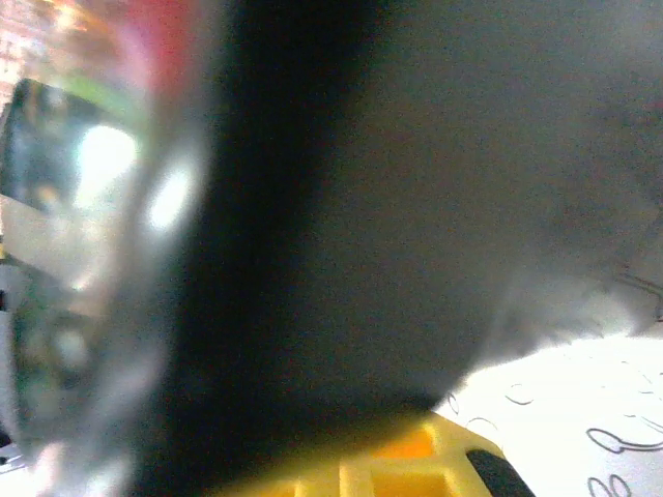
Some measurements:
range to the surface at (531, 318): 83 millimeters
point-to-point distance the surface at (469, 436)–the surface at (485, 407): 25 millimeters
distance from the surface at (531, 318) to the surface at (640, 444): 27 millimeters
distance from camera to the surface at (637, 463): 68 millimeters
depth of the surface at (640, 444): 68 millimeters
the surface at (612, 227) depth from viewpoint: 74 millimeters
the surface at (469, 436)-to-surface at (485, 407) depth gap: 22 millimeters
